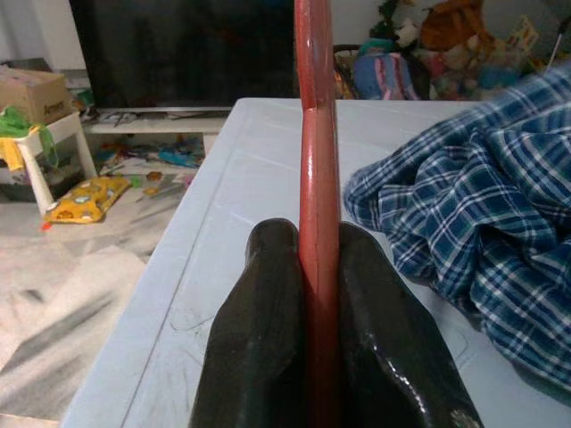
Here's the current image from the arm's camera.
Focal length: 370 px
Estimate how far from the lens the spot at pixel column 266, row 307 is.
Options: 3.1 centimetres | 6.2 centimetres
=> 6.2 centimetres
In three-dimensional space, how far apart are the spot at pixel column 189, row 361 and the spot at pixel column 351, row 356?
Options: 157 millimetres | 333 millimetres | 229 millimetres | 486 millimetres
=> 157 millimetres
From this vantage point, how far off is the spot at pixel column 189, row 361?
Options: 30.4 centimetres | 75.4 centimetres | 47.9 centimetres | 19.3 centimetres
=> 19.3 centimetres
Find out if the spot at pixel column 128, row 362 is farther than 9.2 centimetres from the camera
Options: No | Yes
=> Yes
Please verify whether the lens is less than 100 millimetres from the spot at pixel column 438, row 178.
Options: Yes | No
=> No
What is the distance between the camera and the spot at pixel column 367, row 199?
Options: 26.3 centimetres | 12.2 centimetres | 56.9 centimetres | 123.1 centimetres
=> 26.3 centimetres
